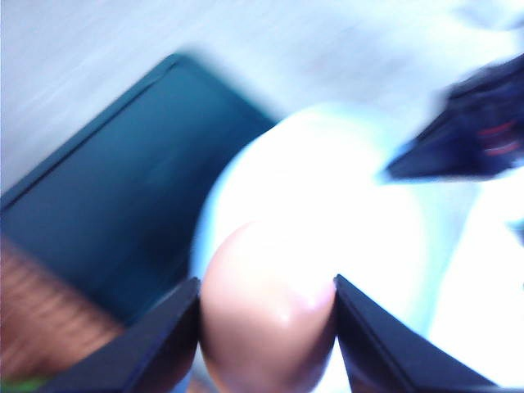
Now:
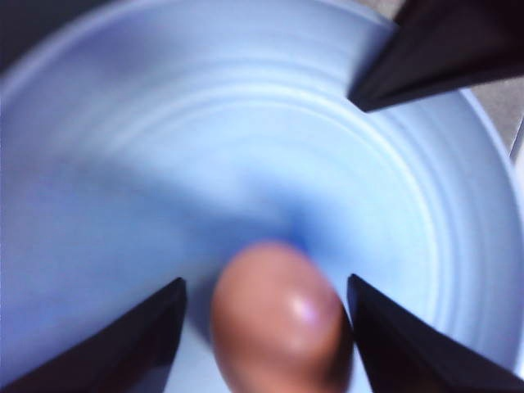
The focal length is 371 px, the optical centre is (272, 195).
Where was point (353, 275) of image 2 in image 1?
on the gripper
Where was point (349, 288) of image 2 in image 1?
on the gripper
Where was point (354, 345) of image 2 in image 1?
on the gripper
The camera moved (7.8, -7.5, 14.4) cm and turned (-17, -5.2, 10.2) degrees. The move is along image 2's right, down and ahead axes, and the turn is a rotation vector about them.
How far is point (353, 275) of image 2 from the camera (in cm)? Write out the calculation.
In image 1: it moves with the camera, so can't triangulate
Depth by eye ≈ 12.4 cm
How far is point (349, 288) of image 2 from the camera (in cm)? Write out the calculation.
In image 1: it moves with the camera, so can't triangulate
Depth by eye ≈ 12.2 cm
